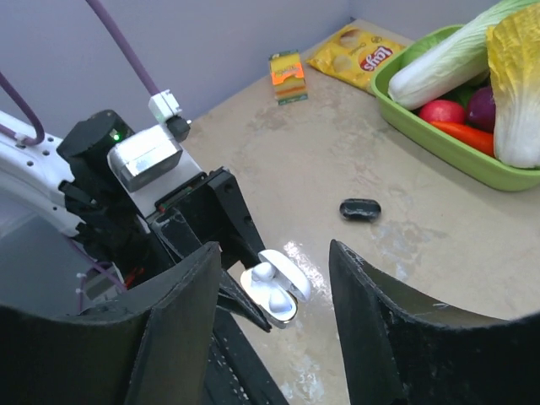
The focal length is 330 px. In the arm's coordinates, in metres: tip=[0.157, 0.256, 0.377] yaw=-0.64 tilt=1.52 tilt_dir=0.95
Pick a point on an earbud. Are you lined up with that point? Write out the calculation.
Earbud: pixel (263, 272)
Spot straight below the gripper: (331, 381)
Offset right in the image ≈ -0.028 m
Offset up in the image ≈ 0.035 m
Image right, in the arm's axes = (cos(yaw), sin(yaw)) = (cos(-0.64), sin(-0.64)) = (0.802, -0.597)
Image up, in the arm's axes = (-sin(yaw), cos(yaw)) = (0.597, 0.802)
Move = offset right × image right + offset up × image up = -0.028 × (0.802, -0.597) + 0.035 × (0.597, 0.802) = (-0.002, 0.045) m
Target = tip + move = (0.157, 0.256) + (-0.002, 0.045) = (0.155, 0.301) m
Length of the move = √((-0.002)² + 0.045²) = 0.045 m
Lined up (within 0.02 m)? 0.045 ≥ 0.02, so no
